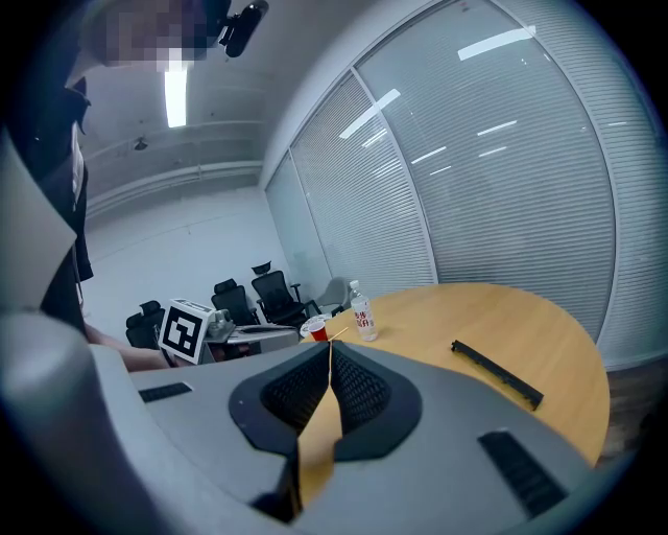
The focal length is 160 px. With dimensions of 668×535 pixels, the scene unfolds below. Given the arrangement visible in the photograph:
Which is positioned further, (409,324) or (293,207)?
(293,207)

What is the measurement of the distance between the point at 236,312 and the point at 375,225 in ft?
7.079

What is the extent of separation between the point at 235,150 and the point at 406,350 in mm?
3328

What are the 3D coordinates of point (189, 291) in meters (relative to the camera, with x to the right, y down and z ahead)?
(-2.170, 0.386, 1.844)

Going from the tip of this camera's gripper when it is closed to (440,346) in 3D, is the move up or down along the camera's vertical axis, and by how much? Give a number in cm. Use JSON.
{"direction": "down", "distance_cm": 18.2}

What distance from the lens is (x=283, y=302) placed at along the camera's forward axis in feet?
7.581

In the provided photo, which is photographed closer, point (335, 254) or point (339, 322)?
point (339, 322)

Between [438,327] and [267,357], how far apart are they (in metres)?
0.562

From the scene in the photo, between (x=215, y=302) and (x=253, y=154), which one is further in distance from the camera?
(x=253, y=154)

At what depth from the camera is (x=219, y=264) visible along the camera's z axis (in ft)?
6.913

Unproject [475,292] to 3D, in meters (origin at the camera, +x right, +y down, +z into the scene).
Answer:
(0.605, 0.116, 0.544)

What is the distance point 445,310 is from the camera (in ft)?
1.719

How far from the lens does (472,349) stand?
11.25 inches

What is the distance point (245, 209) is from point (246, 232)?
394 mm

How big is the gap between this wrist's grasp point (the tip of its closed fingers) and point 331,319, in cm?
73.9

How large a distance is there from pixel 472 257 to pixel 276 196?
2376 mm

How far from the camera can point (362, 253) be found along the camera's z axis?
1.290m

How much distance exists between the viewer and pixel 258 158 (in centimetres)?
218.9

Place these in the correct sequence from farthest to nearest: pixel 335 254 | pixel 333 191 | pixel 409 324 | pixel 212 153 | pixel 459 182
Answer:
pixel 212 153 > pixel 335 254 > pixel 333 191 > pixel 459 182 > pixel 409 324

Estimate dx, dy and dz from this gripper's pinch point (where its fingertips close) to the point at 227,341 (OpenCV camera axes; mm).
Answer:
(-134, 46, 64)

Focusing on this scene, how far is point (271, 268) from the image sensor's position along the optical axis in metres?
2.512

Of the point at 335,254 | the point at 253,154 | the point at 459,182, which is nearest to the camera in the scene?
the point at 459,182

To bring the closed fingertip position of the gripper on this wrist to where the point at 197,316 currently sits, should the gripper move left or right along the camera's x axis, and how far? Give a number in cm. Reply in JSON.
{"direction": "left", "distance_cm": 16.1}

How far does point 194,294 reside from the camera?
188.6 centimetres

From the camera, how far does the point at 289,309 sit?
2122 mm

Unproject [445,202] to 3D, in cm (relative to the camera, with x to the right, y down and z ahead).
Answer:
(58.9, -33.7, 71.3)

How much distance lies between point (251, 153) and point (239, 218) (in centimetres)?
120.9
